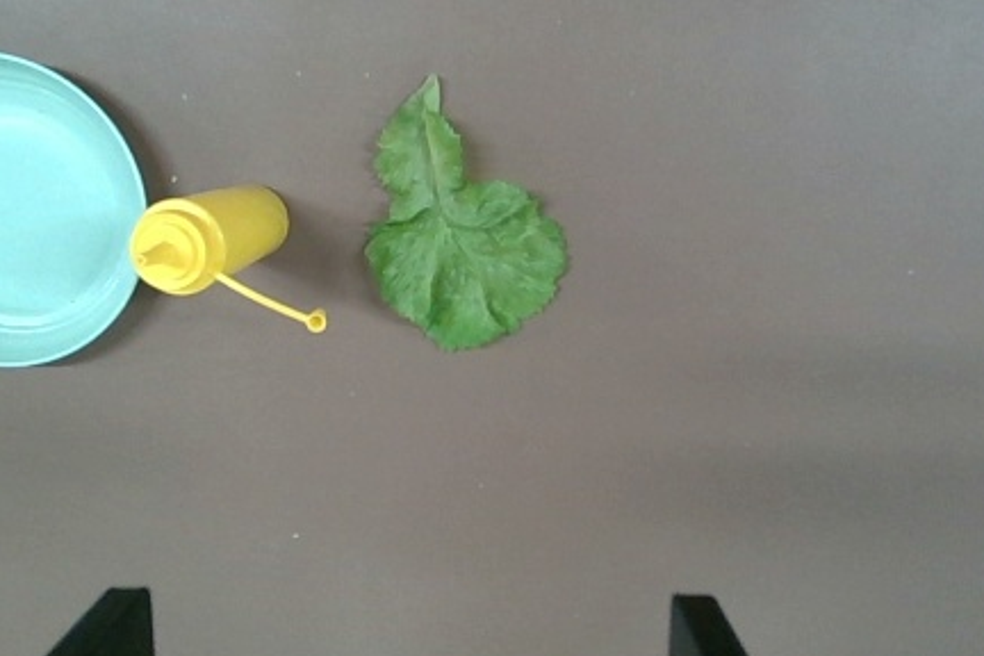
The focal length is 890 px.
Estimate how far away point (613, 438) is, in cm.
59.3
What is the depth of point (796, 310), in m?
0.573
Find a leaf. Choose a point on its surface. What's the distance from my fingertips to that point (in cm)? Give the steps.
Where the fingertips would meet: pixel (419, 614), depth ≈ 16.4 cm
Leaf: pixel (468, 260), depth ≈ 56.4 cm
Forward = object depth − fingertip depth = 56.4 − 16.4 = 40.0 cm
Right of the fingertips ≈ 0.5 cm
Down from the fingertips ≈ -8.0 cm
Distance = √(forward² + right² + down²) = √(40.0² + 0.5² + (-8.0)²) = 40.8 cm
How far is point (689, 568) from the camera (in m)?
0.610
